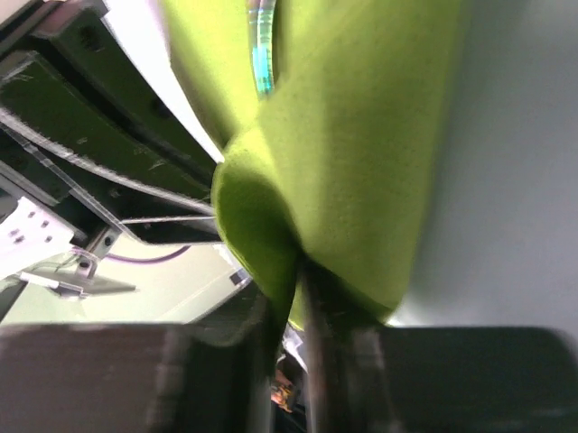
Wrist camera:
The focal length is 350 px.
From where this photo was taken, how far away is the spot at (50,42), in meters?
approximately 0.117 meters

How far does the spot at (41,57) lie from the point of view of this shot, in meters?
approximately 0.114 meters

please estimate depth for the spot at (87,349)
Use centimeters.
approximately 3.3 centimeters

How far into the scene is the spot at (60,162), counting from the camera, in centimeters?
approximately 13.4 centimeters

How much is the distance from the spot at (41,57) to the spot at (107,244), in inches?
approximately 3.7 inches

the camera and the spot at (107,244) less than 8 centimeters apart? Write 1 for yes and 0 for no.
0

